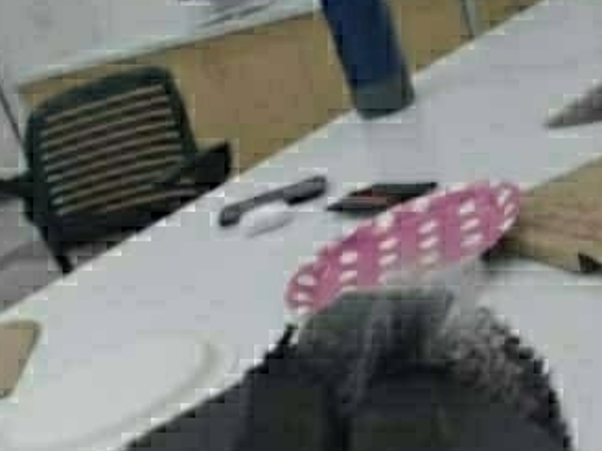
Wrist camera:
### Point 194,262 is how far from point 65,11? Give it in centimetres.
349.0 cm

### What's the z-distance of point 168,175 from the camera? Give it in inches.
81.9 in

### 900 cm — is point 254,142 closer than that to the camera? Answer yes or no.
Yes

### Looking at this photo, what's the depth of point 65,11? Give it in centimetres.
450.7 cm

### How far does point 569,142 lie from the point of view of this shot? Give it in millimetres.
1151 mm

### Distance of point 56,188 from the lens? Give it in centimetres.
235.1 cm

